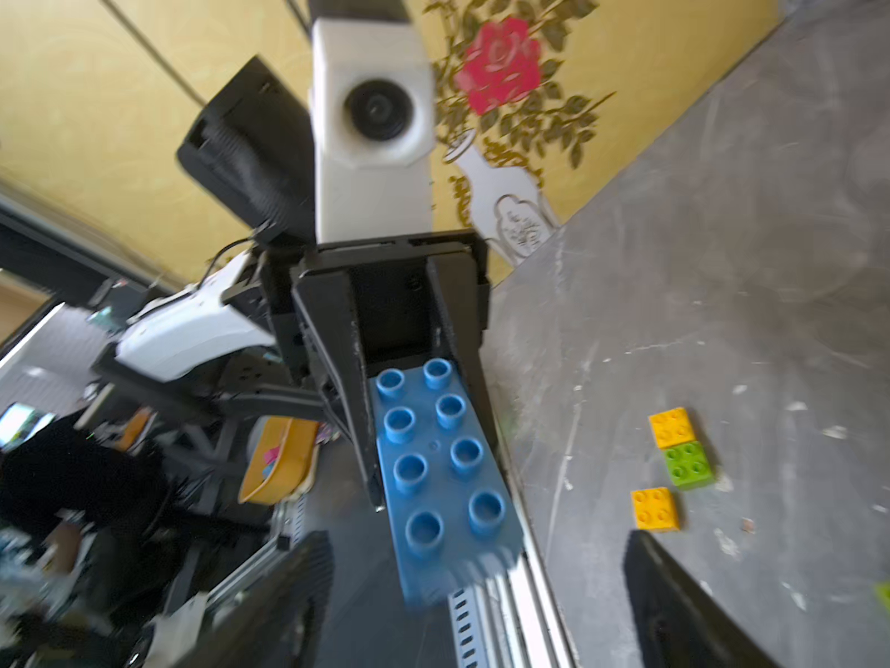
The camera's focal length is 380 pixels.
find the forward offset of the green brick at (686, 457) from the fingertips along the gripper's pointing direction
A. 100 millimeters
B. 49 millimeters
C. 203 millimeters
C
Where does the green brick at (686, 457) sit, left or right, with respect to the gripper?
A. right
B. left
A
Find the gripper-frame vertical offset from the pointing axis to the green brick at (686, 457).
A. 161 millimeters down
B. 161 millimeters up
A
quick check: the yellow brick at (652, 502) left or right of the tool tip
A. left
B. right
B
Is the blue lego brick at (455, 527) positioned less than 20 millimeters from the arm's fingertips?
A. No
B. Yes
B
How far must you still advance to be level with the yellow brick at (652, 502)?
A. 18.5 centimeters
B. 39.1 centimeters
A
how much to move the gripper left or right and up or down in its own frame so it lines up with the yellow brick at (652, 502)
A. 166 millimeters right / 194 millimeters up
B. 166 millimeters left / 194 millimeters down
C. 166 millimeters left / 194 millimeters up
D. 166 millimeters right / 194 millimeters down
D
